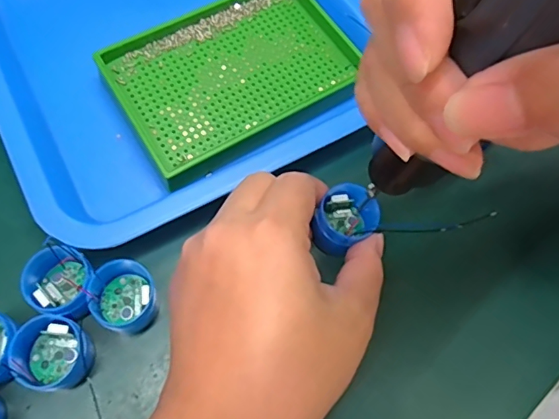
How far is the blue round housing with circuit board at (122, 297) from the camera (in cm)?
23.1
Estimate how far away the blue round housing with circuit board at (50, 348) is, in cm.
22.0
